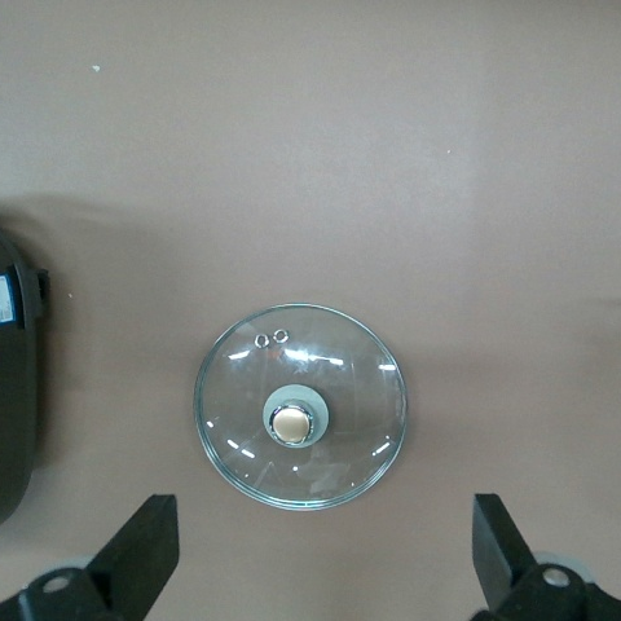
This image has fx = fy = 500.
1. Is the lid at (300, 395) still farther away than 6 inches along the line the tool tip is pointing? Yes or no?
Yes.
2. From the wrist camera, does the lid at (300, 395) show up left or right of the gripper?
Left.
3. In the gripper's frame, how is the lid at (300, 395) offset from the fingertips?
Left by 2.0 inches, down by 2.1 inches, forward by 14.3 inches.
